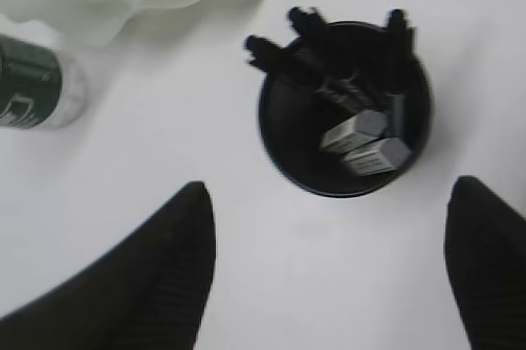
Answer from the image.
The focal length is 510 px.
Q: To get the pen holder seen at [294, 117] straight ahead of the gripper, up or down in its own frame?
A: For pointing at the pen holder seen at [294, 117], the required vertical shift in the end effector's frame is down.
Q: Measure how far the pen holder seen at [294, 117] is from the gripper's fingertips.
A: The fingertips are 16.1 cm from the pen holder seen at [294, 117].
